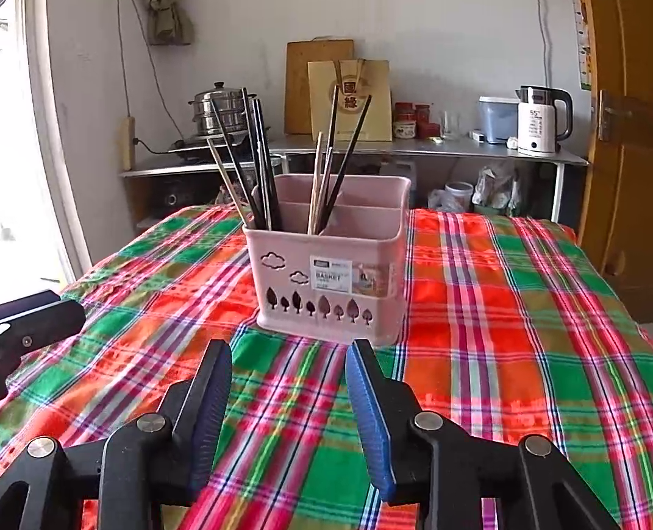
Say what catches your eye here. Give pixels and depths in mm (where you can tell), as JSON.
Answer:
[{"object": "white kettle", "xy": [539, 122], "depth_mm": 1040}, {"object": "wooden door", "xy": [641, 104]}, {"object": "metal counter", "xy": [410, 148], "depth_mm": 1226}, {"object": "pink plastic utensil basket", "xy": [331, 274], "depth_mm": 332}, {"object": "plaid-covered table", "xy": [532, 335], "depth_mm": 335}]

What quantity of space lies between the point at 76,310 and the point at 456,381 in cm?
28.5

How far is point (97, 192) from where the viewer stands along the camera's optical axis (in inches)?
51.26

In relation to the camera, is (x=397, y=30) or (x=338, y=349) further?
(x=397, y=30)

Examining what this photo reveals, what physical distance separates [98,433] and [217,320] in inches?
7.05

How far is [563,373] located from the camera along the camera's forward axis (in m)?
0.28

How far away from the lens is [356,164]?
1.58 metres

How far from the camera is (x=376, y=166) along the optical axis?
1575mm

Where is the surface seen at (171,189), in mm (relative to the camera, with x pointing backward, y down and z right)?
(-1546, -339, -687)

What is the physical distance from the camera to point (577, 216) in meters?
1.19

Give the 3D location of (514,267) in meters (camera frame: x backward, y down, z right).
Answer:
(-0.470, 0.004, 0.259)

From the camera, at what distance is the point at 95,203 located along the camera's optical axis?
1.30m

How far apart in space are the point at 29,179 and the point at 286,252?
1.44m

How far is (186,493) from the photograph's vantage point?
61 millimetres

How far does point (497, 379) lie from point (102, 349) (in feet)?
1.28

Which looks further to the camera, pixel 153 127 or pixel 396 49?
pixel 153 127

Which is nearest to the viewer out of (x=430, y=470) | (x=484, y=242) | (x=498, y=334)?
(x=430, y=470)

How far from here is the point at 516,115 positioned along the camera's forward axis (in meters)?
1.24
